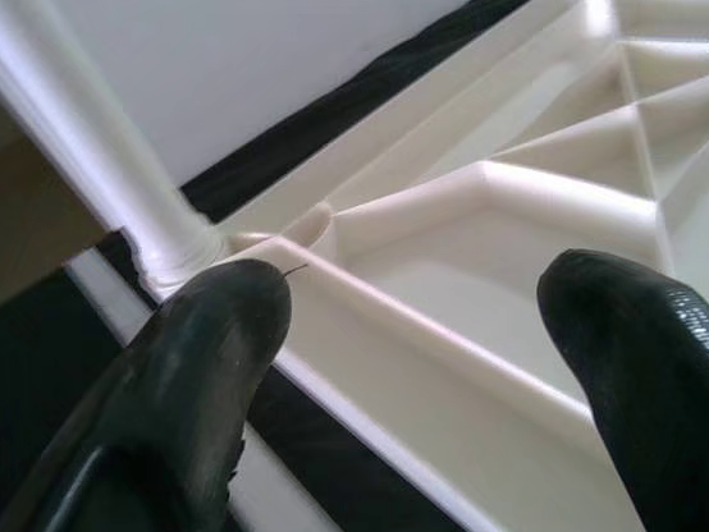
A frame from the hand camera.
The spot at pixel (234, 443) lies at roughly 7.9 cm from the camera.
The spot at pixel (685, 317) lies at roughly 6.5 cm from the camera.
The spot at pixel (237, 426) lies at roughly 8.0 cm from the camera.
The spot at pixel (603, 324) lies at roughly 7.8 cm from the camera.
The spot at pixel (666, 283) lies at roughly 7.3 cm from the camera.
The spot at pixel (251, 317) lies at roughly 8.4 cm from the camera.
